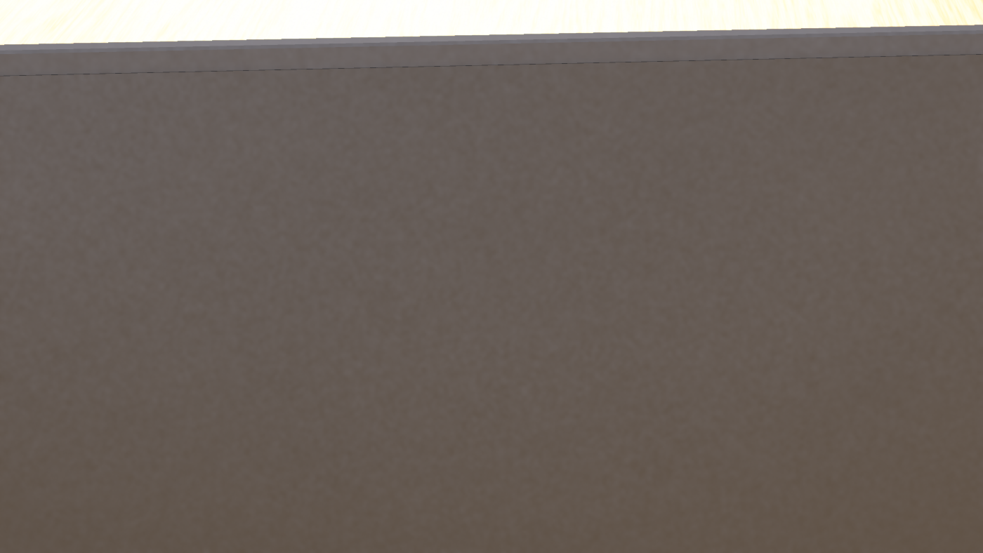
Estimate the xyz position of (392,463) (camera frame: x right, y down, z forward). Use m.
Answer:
(-0.040, 0.075, 0.740)

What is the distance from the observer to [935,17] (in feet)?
7.030

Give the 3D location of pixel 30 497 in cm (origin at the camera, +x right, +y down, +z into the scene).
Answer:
(-18.2, 8.7, 72.9)

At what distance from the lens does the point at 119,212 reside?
677mm

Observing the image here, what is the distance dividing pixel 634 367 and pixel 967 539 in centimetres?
17.6

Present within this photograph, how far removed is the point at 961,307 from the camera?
736mm

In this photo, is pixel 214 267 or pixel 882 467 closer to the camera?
pixel 214 267

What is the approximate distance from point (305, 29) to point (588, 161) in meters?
1.420

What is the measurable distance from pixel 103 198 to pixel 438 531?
0.650 feet

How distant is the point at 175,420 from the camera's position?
2.362ft

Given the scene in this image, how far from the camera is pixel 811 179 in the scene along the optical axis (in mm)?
702

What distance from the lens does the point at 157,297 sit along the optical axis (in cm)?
69.4

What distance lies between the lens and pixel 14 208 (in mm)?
672

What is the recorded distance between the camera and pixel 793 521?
77.6 centimetres

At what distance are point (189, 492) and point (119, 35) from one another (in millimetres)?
1381

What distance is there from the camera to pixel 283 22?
208.8cm

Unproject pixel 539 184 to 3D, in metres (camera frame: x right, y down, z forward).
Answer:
(0.018, -0.034, 0.690)

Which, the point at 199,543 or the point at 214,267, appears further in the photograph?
the point at 199,543

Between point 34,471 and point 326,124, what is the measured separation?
18.5cm

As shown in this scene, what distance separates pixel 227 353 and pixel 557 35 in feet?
0.577
